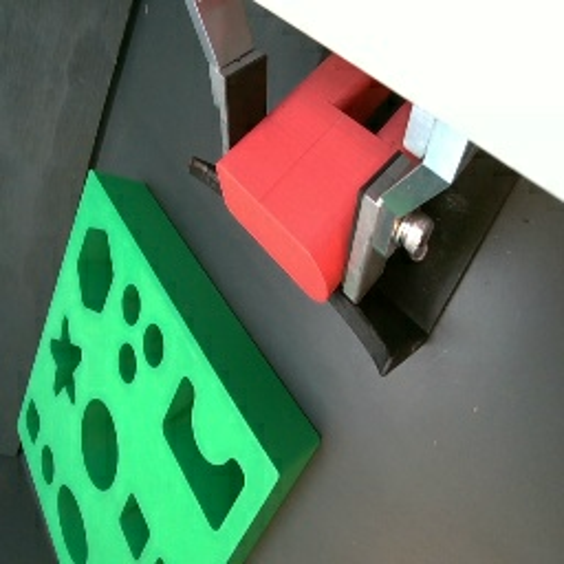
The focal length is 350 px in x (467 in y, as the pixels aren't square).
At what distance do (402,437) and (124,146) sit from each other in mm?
305

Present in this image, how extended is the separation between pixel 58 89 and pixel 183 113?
140 mm

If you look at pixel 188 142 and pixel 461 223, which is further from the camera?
pixel 188 142

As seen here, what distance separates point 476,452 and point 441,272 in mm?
69

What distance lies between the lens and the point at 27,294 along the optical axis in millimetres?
386

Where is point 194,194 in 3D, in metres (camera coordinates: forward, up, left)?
(0.277, 0.054, 0.065)

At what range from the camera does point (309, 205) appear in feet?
0.418

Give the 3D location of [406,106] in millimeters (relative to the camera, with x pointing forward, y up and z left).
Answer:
(152, 59, -58)

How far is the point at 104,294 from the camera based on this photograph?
0.295 metres

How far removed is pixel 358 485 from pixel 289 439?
47 millimetres

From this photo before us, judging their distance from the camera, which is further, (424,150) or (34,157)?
(34,157)

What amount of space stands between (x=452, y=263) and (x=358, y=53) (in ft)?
0.384

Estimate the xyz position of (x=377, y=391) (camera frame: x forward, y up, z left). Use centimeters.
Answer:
(19.6, -4.6, -5.8)

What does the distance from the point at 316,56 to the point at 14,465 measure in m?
0.519

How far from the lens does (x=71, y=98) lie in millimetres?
328

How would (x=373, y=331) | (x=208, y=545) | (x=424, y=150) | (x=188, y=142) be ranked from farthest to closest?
(x=188, y=142) → (x=208, y=545) → (x=373, y=331) → (x=424, y=150)

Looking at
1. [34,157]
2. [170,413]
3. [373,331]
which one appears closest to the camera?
[373,331]

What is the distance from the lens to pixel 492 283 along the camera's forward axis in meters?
0.166

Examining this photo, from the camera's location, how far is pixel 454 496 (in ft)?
0.572

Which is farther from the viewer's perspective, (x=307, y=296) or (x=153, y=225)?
(x=153, y=225)

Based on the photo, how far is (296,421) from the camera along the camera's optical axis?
0.694ft

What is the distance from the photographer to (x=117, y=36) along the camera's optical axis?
0.317m

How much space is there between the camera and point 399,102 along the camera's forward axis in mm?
184
